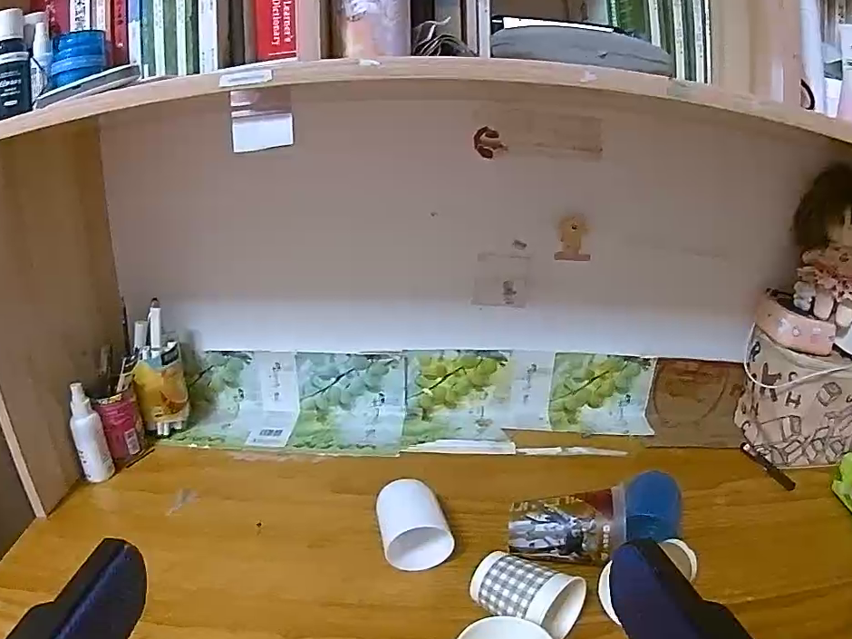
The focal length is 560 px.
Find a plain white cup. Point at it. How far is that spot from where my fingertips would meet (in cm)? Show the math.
Where the fingertips would meet: at (370, 527), depth ~ 13.1 cm
Plain white cup: at (408, 511), depth ~ 53.0 cm
Forward = object depth - fingertip depth = 53.0 - 13.1 = 39.9 cm
Right of the fingertips ~ 3.6 cm
Down from the fingertips ~ 9.0 cm
Straight-line distance = sqrt(forward**2 + right**2 + down**2) = sqrt(39.9**2 + 3.6**2 + 9.0**2) = 41.1 cm
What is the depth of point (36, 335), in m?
0.582
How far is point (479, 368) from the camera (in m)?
0.770
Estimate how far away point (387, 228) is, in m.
0.701
